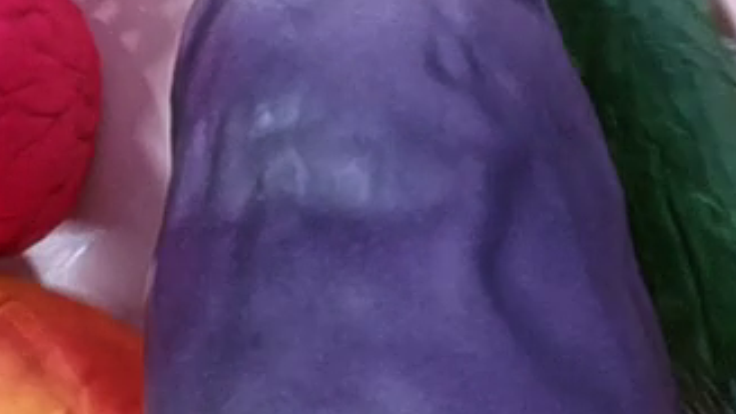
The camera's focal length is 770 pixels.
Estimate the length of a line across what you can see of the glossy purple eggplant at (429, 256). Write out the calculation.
Physical span ≈ 5.1 cm
Opposite edges: (158, 256), (633, 256)
Apparent span = 633 - 158 = 475 px
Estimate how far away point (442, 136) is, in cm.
7.2
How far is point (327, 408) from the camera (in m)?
0.064
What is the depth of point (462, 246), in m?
0.069
